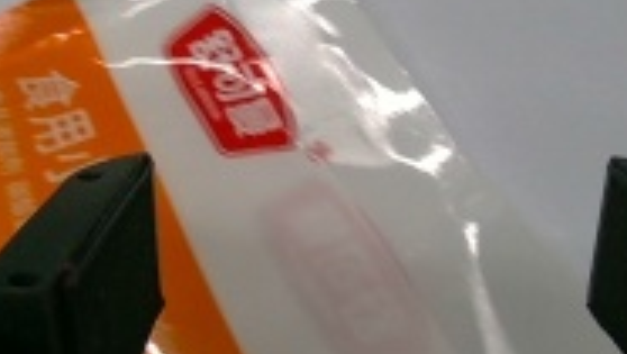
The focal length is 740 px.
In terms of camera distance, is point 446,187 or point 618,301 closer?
point 618,301

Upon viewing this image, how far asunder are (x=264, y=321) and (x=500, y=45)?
0.097m

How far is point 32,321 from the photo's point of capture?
0.222ft

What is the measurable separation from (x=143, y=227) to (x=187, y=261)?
57mm

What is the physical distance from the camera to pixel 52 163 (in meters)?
0.158

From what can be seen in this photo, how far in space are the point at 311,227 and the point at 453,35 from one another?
2.84 inches

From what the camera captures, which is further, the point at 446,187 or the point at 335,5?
the point at 335,5

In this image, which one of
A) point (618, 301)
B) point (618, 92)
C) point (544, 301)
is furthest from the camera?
point (618, 92)

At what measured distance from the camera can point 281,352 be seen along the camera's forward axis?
13.8cm

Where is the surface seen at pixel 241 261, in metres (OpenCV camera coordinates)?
(-0.015, 0.017, 0.149)

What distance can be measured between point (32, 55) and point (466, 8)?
113 mm

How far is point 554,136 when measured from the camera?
172 millimetres

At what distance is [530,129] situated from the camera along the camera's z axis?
0.567 feet

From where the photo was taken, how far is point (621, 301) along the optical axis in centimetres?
9.2

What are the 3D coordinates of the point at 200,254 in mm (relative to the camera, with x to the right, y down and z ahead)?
(-23, 16, 150)

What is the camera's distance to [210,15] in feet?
0.609

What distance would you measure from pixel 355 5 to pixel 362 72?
23mm

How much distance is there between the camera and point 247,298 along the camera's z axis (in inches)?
5.70

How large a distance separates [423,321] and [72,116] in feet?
0.298

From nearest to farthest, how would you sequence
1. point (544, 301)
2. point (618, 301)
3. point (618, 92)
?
1. point (618, 301)
2. point (544, 301)
3. point (618, 92)

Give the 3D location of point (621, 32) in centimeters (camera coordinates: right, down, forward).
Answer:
(8.0, -3.8, 18.9)

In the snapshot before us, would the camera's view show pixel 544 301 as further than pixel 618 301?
Yes

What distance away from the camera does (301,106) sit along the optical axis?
17.1 centimetres
